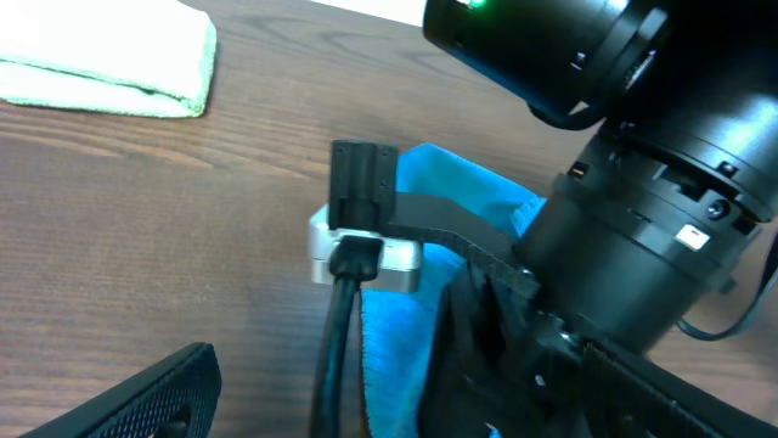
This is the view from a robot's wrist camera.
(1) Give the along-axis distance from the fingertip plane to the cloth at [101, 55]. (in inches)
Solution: 9.5 in.
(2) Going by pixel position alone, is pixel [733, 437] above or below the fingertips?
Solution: Below.
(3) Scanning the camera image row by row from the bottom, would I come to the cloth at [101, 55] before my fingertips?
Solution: No.
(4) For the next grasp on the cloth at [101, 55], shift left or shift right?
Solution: Left.
